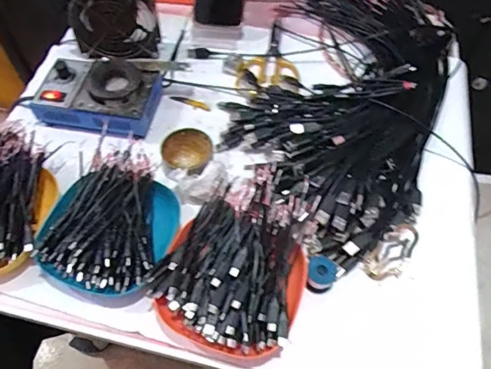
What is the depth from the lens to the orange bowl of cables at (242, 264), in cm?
43.9
